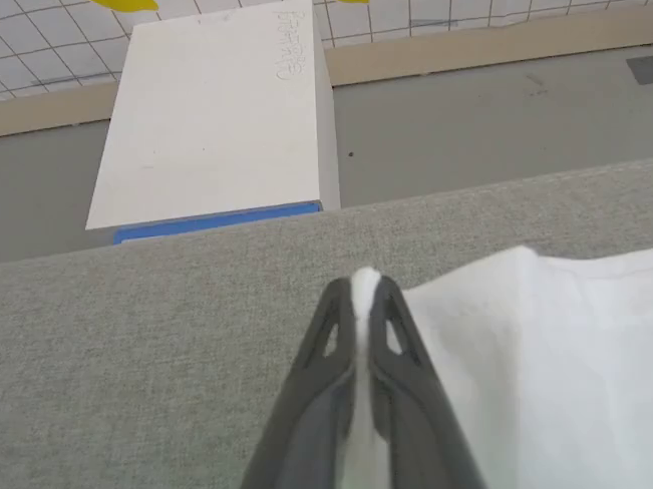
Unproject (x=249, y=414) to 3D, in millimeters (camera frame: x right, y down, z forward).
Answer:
(-21, 46, 133)

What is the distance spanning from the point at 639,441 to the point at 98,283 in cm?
17.1

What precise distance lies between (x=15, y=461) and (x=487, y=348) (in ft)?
0.443

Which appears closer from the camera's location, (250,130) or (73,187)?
(250,130)

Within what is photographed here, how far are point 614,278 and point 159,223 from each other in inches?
15.14

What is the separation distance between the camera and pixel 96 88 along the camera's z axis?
2.185 feet

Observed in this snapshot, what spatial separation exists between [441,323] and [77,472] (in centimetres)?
10.8

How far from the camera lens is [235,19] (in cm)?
56.7

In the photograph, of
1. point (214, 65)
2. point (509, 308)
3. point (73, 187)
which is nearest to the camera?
point (509, 308)

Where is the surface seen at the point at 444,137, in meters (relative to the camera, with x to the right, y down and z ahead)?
(0.146, -0.133, 0.613)

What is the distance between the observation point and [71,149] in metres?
0.719

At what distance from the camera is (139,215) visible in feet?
1.469

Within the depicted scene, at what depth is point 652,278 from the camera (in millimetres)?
136

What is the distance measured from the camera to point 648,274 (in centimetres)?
13.7

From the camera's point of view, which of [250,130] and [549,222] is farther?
[250,130]

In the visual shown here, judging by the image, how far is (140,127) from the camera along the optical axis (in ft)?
1.652

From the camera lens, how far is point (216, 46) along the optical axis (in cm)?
54.9

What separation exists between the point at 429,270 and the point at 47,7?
600 mm

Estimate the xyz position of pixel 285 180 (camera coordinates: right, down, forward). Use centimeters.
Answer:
(-3.7, -5.6, 43.9)

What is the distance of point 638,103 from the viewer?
0.590 m

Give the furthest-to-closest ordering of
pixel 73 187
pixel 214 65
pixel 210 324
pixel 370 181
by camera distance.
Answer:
1. pixel 73 187
2. pixel 370 181
3. pixel 214 65
4. pixel 210 324

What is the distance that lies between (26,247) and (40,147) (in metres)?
0.169

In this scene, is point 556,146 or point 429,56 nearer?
point 556,146
